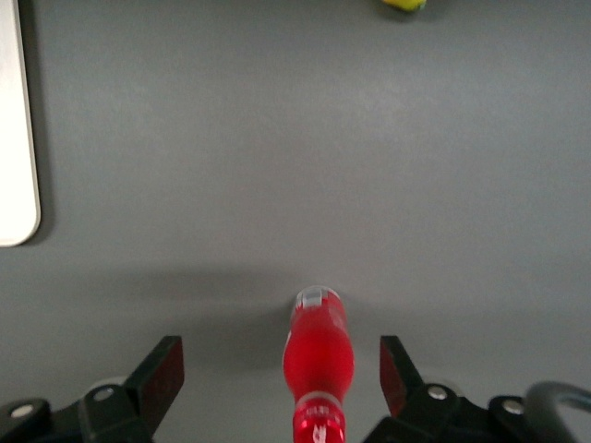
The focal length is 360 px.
> Hey, which is nearer the camera, pixel x=434, y=415 or pixel x=186, y=128?
Pixel x=434, y=415
> Work out how far pixel x=362, y=406 is from pixel x=434, y=415. Report lengths in cm.
32.4 centimetres
> In this image, which is closer: pixel x=177, y=415 or pixel x=461, y=21?
Pixel x=461, y=21
